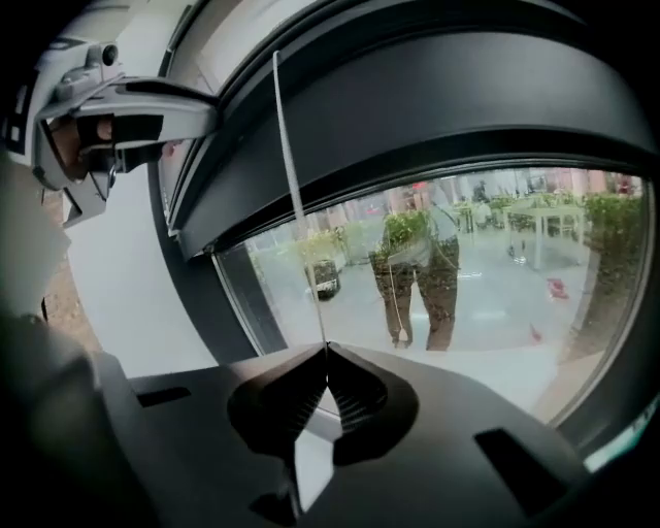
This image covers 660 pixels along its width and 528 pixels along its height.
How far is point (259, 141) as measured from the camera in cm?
10.0

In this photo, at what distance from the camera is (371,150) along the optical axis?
0.240ft

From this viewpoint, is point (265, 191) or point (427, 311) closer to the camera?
point (265, 191)

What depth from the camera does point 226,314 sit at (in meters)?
0.385

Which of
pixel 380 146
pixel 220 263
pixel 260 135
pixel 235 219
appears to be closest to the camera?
pixel 380 146

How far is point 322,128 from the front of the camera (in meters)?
0.077

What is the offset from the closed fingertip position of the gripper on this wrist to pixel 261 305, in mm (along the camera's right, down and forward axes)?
(-191, 65, 313)

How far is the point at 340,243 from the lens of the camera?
0.670 ft

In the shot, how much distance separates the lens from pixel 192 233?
0.215m

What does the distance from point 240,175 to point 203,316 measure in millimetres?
398

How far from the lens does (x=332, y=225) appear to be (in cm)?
19.6

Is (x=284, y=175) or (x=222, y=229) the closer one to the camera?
(x=284, y=175)

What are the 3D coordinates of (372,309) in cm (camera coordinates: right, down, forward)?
(6.3, 6.7, 22.3)

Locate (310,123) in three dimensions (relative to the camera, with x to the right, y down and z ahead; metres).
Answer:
(-0.012, -0.090, 0.078)

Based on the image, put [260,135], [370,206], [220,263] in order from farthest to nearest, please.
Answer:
[220,263] → [370,206] → [260,135]

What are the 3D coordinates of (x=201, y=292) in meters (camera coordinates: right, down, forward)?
(-0.336, 0.072, 0.336)

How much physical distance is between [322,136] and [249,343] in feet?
1.760

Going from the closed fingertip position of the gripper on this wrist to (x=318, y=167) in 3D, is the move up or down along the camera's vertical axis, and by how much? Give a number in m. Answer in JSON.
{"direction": "up", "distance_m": 0.116}

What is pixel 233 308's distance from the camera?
39.8cm

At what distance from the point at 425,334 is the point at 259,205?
0.264 metres

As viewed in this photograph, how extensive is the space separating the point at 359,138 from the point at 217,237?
0.201 metres

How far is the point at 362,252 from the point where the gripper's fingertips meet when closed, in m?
0.122

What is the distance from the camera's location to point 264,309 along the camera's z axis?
0.419 meters

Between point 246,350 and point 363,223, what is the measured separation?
495 mm

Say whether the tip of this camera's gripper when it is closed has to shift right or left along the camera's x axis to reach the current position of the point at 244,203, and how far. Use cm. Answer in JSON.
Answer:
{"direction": "left", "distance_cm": 7.3}

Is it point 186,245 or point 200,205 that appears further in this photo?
point 186,245

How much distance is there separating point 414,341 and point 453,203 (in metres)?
0.199
